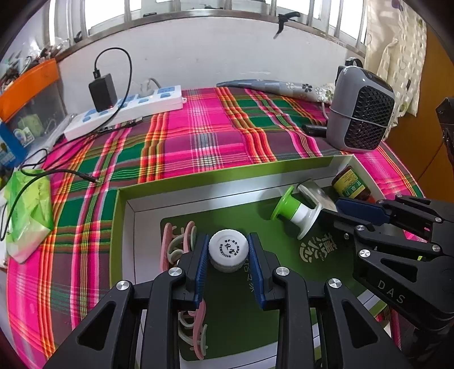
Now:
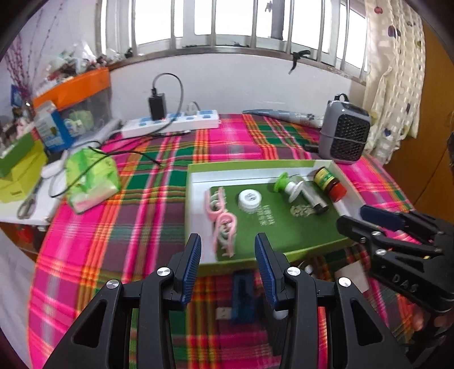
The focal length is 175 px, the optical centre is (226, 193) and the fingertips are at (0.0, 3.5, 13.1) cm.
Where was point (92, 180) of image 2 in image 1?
[19, 225]
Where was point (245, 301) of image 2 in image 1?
out of view
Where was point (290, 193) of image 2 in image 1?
[301, 228]
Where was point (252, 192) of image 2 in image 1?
[233, 236]
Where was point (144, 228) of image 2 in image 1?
[80, 294]
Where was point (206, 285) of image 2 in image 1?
out of view
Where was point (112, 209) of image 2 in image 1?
[47, 259]
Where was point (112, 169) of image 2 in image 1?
[39, 200]
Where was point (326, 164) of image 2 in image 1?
[347, 160]
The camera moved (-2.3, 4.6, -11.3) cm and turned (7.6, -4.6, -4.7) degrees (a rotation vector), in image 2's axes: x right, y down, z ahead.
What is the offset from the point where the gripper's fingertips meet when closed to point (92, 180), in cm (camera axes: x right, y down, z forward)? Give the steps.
Same point in image 1: (19, 225)
Lens distortion: too large to triangulate
Estimated depth ≈ 20.6 cm
Right of the camera ≈ -20.0 cm
Down from the camera ≈ -1.9 cm
Offset = (right, down, depth) - fingertips = (-20.0, -1.9, 20.6) - (0.0, 3.5, 13.1) = (-20.0, -5.4, 7.5) cm
Is that point where the fingertips would close? no
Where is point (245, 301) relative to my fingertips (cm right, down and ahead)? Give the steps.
Same point in image 1: out of view, so can't triangulate
Estimated depth ≈ 13.5 cm
Right of the camera ≈ 1.7 cm
Down from the camera ≈ 9.7 cm
Offset = (right, down, depth) - fingertips = (1.7, 9.7, 13.5) - (0.0, 3.5, 13.1) = (1.7, 6.2, 0.4) cm
Is that point where the fingertips would close? no
